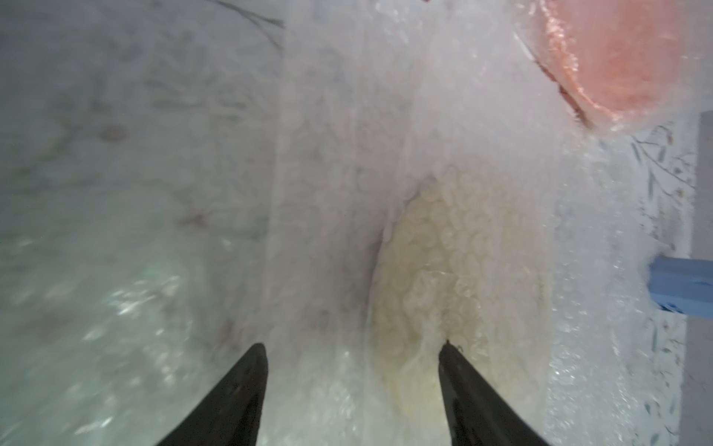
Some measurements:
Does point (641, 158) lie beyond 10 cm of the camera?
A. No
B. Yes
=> B. Yes
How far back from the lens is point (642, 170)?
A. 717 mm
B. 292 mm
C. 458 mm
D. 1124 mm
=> B. 292 mm
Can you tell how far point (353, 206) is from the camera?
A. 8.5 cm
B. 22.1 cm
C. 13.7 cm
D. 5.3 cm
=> C. 13.7 cm
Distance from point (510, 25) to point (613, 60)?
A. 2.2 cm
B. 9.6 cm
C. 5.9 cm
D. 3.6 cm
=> B. 9.6 cm
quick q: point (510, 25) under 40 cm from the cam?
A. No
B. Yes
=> B. Yes
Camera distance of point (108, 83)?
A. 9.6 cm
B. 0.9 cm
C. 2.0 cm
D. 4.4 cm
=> A. 9.6 cm
